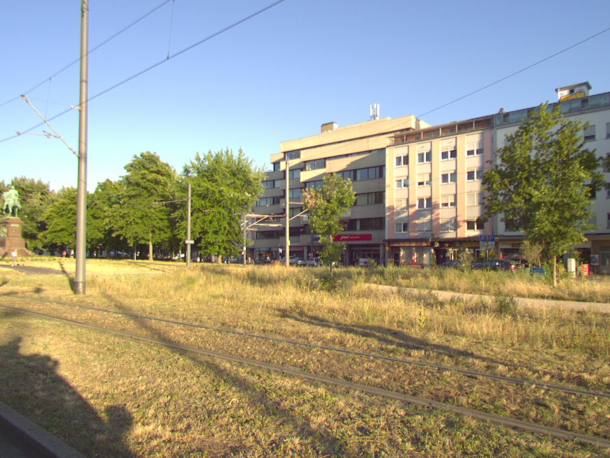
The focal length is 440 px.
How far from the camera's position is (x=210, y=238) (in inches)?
2387

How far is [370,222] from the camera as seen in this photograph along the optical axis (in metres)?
79.1

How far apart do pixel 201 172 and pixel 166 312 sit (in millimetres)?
53900

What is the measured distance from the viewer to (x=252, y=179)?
201 feet

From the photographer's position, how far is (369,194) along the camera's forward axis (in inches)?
2766

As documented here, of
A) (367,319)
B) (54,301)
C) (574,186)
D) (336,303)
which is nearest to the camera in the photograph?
(367,319)

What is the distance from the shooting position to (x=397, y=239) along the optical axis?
197ft

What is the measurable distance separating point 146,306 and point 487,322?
9442 mm

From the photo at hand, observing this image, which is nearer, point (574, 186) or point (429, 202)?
point (574, 186)

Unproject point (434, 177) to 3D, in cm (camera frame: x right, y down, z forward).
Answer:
(1651, -631, 5708)

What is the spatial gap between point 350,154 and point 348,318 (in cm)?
6939

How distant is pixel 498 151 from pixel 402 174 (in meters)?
17.2

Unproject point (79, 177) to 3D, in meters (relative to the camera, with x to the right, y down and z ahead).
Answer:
(-8.62, -1.91, 16.95)

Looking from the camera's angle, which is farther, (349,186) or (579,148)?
(579,148)

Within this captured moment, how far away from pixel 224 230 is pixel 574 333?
5561 cm

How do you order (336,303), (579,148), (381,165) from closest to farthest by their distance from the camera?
1. (336,303)
2. (579,148)
3. (381,165)

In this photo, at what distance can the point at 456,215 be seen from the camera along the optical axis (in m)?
55.1

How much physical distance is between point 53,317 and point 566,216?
17.2 m

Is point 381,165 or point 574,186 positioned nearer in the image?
point 574,186

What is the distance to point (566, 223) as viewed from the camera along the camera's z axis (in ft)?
54.6

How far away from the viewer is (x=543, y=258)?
40.7 meters

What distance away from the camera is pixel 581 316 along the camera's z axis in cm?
1064

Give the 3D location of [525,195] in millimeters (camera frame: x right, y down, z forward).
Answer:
(18578, -2748, 37872)
